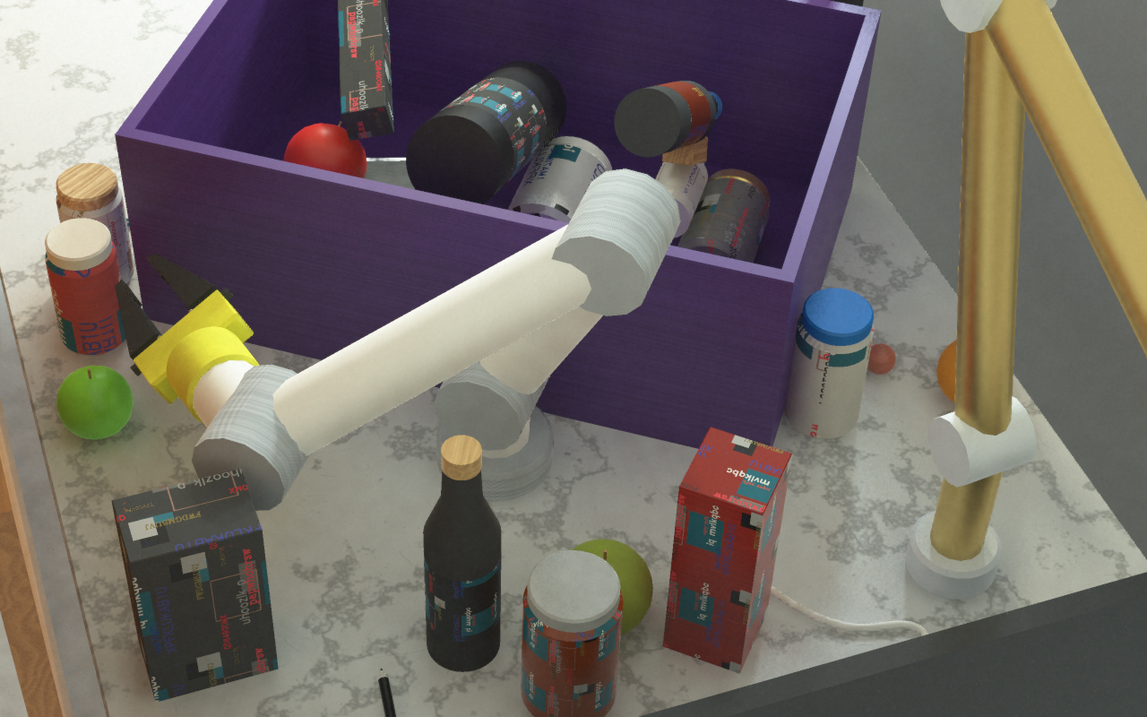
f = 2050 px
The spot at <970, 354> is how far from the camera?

I'd estimate 1.57 meters.

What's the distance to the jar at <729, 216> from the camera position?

It's about 1.94 meters away.

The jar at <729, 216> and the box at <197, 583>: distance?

Just about 0.66 meters.

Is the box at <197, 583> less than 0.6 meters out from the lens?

no

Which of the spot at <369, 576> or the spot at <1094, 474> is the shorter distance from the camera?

The spot at <369, 576> is nearer the lens.

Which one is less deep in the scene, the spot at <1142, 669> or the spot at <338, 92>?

The closer one is the spot at <1142, 669>.

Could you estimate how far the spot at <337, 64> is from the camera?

2.16 meters or so.

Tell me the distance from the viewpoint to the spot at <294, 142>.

Estimated at 1.91 meters.

